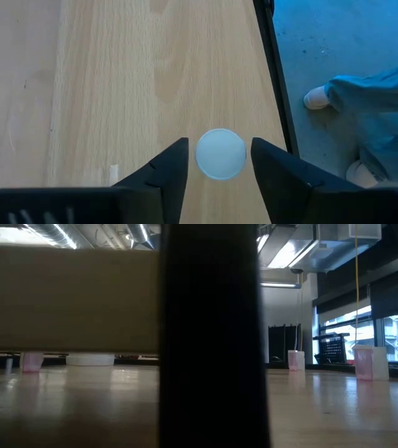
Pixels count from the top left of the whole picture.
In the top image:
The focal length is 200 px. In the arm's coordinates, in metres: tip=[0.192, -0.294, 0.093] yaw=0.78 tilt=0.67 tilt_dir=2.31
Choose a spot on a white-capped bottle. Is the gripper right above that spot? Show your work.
White-capped bottle: at (220, 154)
Spot straight below the gripper: (219, 149)
Error right in the image ≈ -0.001 m
Error up in the image ≈ -0.004 m
Image right, in the arm's axes = (cos(yaw), sin(yaw)) = (cos(0.78), sin(0.78)) = (0.711, 0.703)
Image up, in the arm's axes = (-sin(yaw), cos(yaw)) = (-0.703, 0.711)
Move = error right × image right + error up × image up = -0.001 × (0.711, 0.703) + (-0.004) × (-0.703, 0.711) = (0.002, -0.004) m
Target = tip + move = (0.192, -0.294) + (0.002, -0.004) = (0.194, -0.298) m
Length of the move = √(0.002² + (-0.004)²) = 0.004 m
Lined up (within 0.02 m)? 0.004 < 0.02, so yes
